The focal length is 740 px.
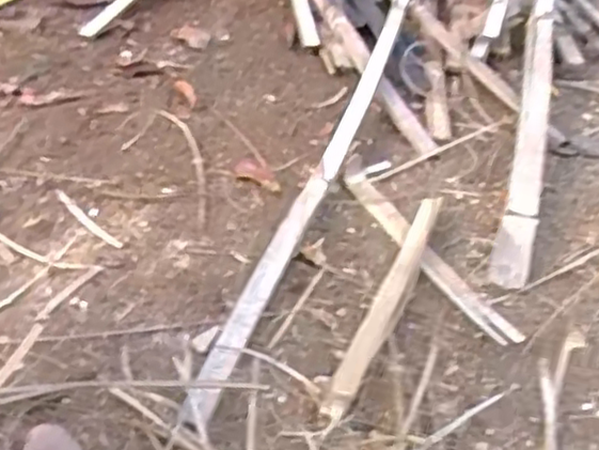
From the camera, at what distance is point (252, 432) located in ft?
2.133

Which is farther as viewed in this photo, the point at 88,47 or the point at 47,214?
the point at 88,47

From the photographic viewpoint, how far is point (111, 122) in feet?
3.328

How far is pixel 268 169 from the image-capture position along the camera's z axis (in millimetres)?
951

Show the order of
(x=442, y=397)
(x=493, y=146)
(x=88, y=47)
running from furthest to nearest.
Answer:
(x=88, y=47) > (x=493, y=146) > (x=442, y=397)

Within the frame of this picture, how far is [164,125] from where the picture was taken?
3.332 feet

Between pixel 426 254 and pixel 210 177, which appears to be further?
pixel 210 177

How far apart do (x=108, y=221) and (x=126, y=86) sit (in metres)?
0.302

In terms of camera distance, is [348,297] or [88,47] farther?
[88,47]

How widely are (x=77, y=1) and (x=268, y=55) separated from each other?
0.354 m

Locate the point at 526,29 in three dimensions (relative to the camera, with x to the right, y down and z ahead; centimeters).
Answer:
(37.4, -32.2, 119.1)

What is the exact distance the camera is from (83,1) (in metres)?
1.285

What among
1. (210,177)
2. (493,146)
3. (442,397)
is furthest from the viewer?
(493,146)

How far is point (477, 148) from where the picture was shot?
1.026 metres

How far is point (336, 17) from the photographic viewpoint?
48.04 inches

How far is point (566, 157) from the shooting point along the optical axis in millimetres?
1029

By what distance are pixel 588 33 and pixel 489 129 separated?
383 millimetres

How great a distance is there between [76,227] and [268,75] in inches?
17.25

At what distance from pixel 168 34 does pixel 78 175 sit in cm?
41.4

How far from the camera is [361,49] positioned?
1180 mm

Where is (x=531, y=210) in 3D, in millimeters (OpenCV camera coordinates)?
(279, -18, 871)

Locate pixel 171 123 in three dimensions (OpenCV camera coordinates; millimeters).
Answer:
(-174, -138, 1017)

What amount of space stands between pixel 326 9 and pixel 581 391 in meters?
0.781
